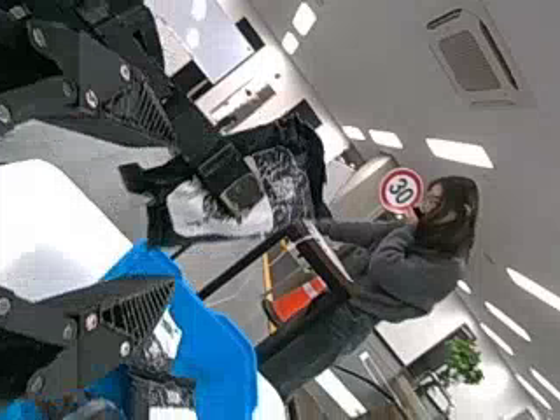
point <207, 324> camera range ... 0.54 meters.
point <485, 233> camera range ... 4.87 meters.
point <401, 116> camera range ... 4.71 meters.
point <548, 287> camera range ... 4.32 meters.
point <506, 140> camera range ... 3.22 meters.
